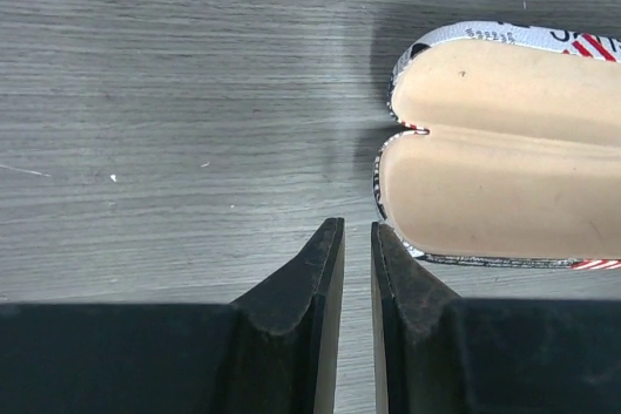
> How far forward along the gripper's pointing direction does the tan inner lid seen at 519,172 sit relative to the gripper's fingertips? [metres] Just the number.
0.059
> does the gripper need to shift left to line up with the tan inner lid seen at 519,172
Nope
